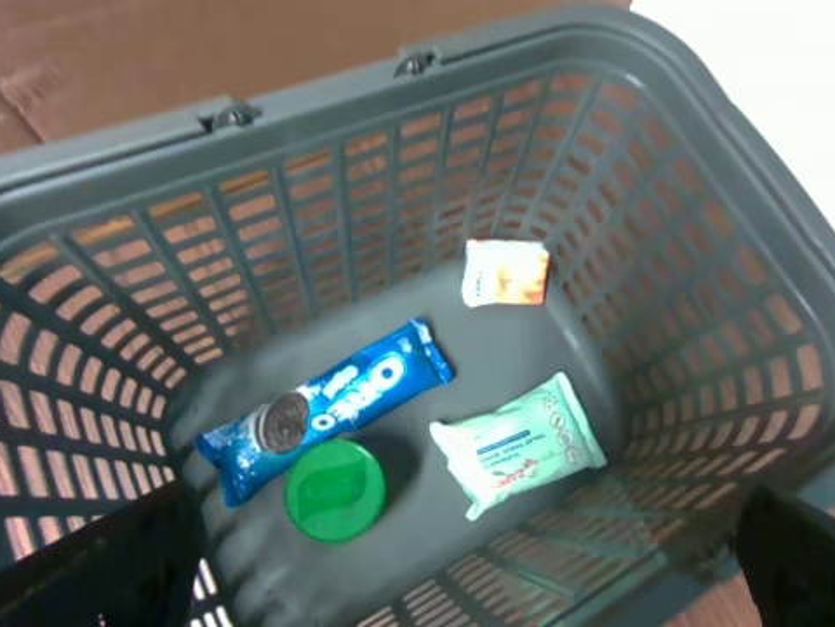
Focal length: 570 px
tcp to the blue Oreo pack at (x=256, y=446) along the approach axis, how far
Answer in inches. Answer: around 10.5 in
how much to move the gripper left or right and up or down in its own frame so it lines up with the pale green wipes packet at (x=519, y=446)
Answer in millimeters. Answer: right: 43 mm and down: 228 mm
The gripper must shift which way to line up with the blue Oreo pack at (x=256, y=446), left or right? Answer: left
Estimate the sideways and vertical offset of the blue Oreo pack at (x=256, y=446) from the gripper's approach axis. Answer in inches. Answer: left: 6.2 in and down: 8.0 in
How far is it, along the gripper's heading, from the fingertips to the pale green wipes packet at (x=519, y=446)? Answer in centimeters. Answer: around 29.7 cm
